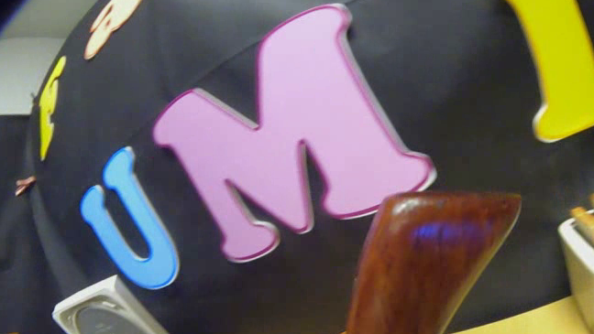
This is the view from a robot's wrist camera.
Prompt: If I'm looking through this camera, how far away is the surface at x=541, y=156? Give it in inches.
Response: 11.3 inches

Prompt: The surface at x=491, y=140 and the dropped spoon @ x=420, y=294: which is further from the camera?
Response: the surface at x=491, y=140

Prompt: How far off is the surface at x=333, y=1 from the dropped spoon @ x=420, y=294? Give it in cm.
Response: 39.2 centimeters

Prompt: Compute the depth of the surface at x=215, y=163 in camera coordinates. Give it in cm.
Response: 42.1 centimeters

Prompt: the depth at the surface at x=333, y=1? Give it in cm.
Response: 32.9 centimeters

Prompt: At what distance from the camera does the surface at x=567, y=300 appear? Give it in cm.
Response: 28.6 centimeters

